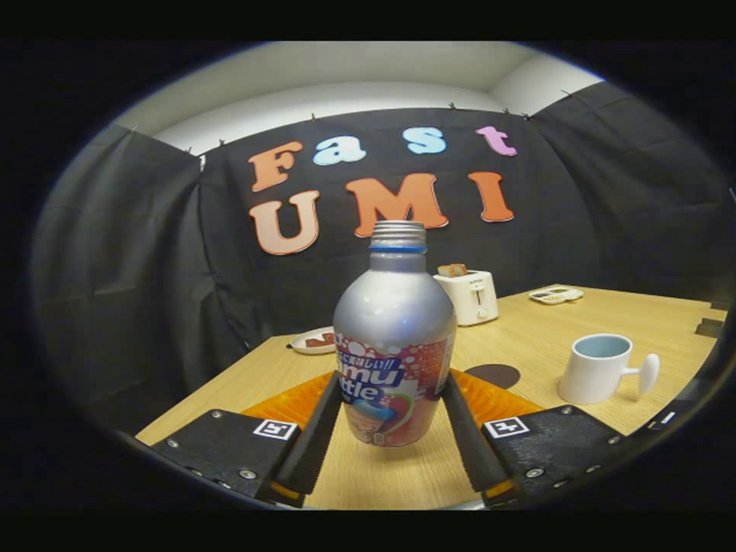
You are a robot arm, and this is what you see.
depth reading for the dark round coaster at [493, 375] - 0.321m
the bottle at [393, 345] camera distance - 0.101m
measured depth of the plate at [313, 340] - 0.702m
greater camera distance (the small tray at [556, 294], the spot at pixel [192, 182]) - the spot at pixel [192, 182]
